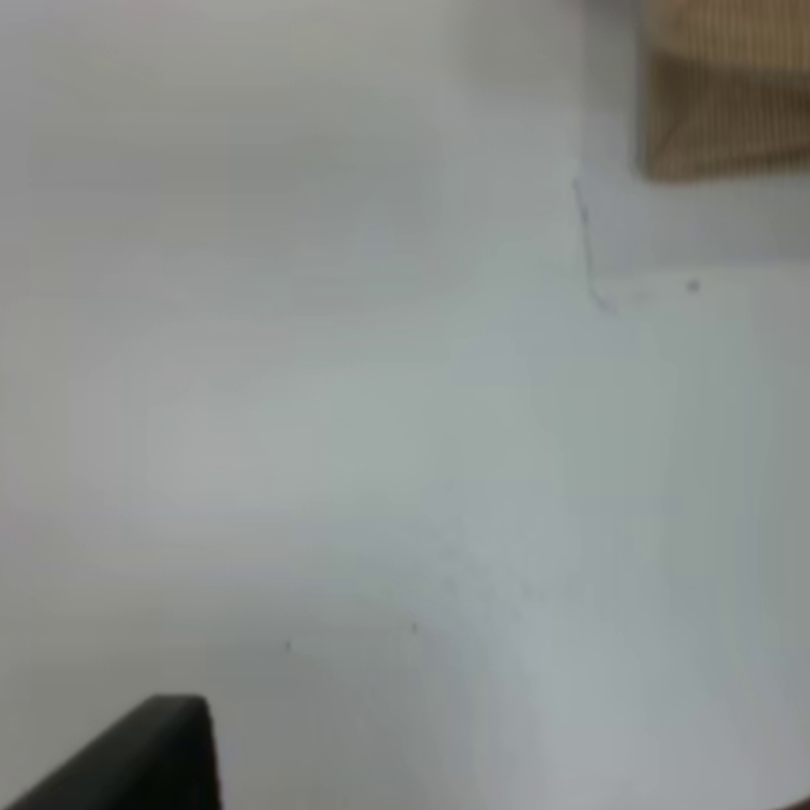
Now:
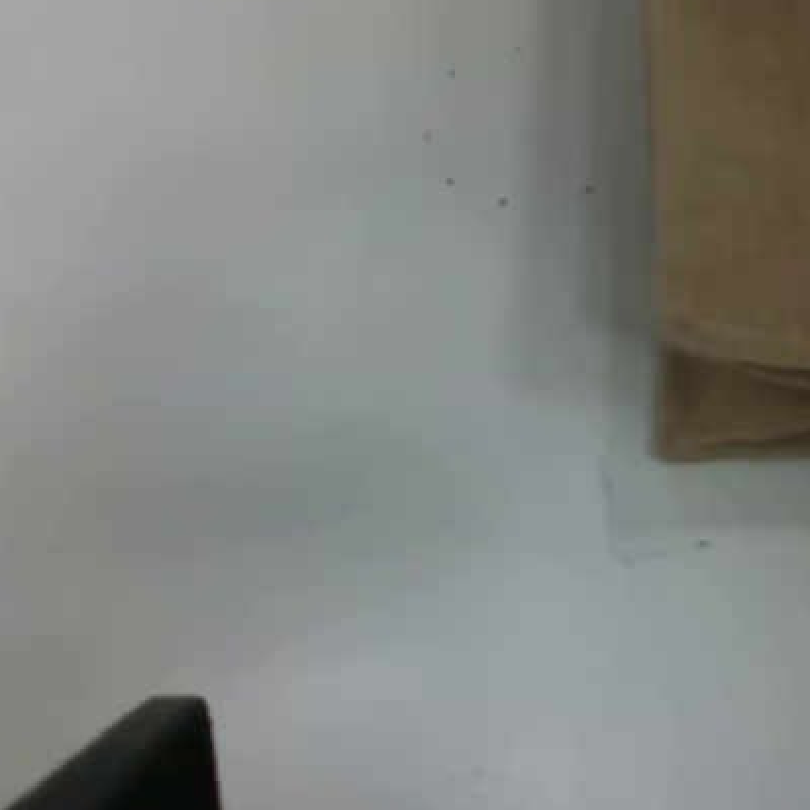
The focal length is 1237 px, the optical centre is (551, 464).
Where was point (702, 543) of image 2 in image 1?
[694, 279]
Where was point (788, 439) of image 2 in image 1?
[796, 151]
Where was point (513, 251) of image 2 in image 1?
out of view
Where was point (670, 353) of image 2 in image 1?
[658, 57]
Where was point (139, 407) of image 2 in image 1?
[25, 129]
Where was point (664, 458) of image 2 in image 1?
[650, 177]
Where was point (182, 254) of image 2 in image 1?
out of view
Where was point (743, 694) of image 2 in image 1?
[740, 453]
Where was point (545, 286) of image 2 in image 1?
out of view
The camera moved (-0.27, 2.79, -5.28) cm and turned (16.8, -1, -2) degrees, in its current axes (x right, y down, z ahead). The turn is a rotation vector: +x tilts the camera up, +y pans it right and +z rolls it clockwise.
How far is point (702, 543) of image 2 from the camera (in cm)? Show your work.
Same point in image 1: (694, 279)
Lens distortion: small
Corrected for the turn = (694, 279) rotated by (-16.8, 1, 2) degrees = (716, 650)
Parallax in y = 650 - 543 = 107 px
Pixels from centre = 650 - 464 = 186 px
Depth = (focal length · move down - pixels from centre · move ahead) / parallax = (1237 · 2.79 - 186 · (-5.28)) / 107 = (3451.23 - (-982.08)) / 107 = 4433.31 / 107 = 41.4 cm
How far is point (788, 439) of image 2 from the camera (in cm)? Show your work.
Same point in image 1: (796, 151)
Lens distortion: small
Corrected for the turn = (796, 151) rotated by (-16.8, 1, 2) degrees = (816, 529)
Parallax in y = 529 - 439 = 90 px
Pixels from centre = 529 - 464 = 65 px
Depth = (focal length · move down - pixels from centre · move ahead) / parallax = (1237 · 2.79 - 65 · (-5.28)) / 90 = (3451.23 - (-343.2)) / 90 = 3794.43 / 90 = 42.2 cm
